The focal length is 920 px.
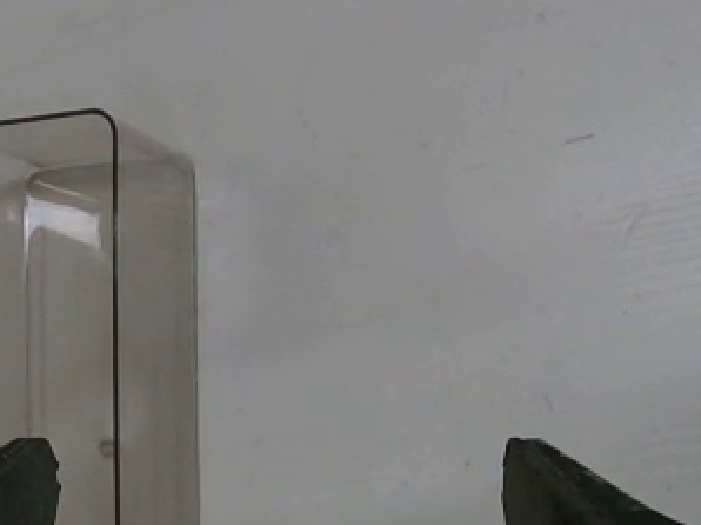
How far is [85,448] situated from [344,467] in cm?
10.5

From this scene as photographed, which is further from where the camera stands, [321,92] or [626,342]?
[321,92]

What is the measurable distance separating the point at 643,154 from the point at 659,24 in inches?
1.66

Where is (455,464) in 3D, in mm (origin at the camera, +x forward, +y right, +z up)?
(311, 36, -69)

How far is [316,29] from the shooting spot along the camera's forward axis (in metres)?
0.343

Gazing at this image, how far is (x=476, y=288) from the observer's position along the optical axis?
1.038 ft

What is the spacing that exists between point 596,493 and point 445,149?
223 mm

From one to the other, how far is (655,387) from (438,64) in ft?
0.431

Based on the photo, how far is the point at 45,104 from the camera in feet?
1.224

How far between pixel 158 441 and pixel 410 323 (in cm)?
9.6

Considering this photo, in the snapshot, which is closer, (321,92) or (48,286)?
(321,92)

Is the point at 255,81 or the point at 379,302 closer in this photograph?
the point at 379,302

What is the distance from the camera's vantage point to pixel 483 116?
32.3 centimetres

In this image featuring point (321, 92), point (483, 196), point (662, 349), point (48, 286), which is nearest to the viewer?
point (662, 349)

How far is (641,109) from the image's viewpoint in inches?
12.15

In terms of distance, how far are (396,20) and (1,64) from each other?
0.166m

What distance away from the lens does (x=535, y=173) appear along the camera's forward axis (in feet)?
1.035

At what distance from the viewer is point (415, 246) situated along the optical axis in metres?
0.324

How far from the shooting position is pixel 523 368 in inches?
12.16

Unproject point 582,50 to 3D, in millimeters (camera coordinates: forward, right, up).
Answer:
(316, 76, 69)

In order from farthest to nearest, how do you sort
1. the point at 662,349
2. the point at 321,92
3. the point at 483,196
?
the point at 321,92
the point at 483,196
the point at 662,349

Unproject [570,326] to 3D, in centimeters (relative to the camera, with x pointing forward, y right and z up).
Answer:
(30.6, 7.2, -2.1)

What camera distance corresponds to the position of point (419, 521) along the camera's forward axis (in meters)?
0.312
